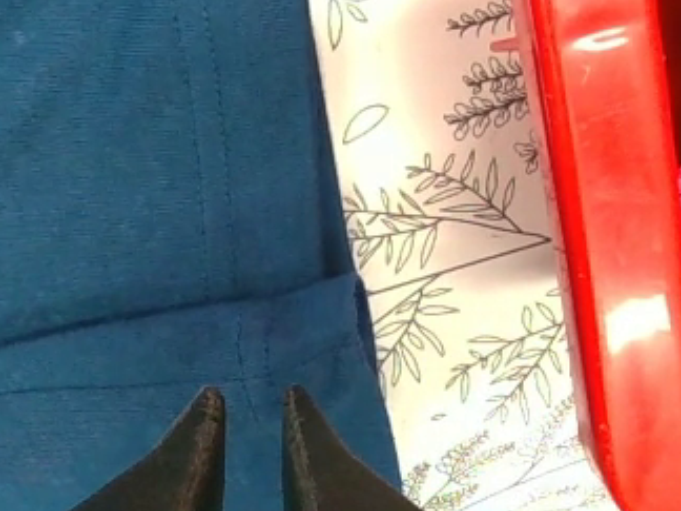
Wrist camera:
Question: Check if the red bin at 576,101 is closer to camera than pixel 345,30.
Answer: yes

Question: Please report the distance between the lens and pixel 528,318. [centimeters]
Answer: I'd say 18.9 centimeters.

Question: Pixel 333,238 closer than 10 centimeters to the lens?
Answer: no

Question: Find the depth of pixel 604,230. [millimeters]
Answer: Maybe 105 millimeters.

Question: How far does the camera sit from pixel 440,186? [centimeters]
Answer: Somewhere near 18.2 centimeters.

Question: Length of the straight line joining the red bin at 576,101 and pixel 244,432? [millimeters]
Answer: They're about 116 millimeters apart.

